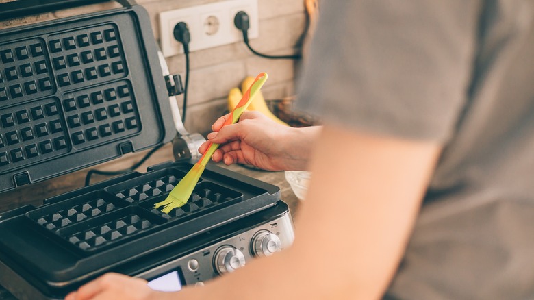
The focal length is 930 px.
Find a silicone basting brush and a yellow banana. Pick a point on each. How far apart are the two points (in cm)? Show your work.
Silicone basting brush: at (200, 164), depth ≈ 113.8 cm
Yellow banana: at (259, 102), depth ≈ 149.0 cm
Gap in the image plane ≈ 11.6 cm
Depth gap = 149.0 - 113.8 = 35.2 cm
Distance = √(gap in the image plane² + depth gap²) = √(11.6² + 35.2²) = 37.1 cm
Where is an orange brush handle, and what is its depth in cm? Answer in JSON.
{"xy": [236, 113], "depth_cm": 116.7}
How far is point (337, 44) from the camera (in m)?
0.730
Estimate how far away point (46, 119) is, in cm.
117.2
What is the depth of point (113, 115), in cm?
122.2
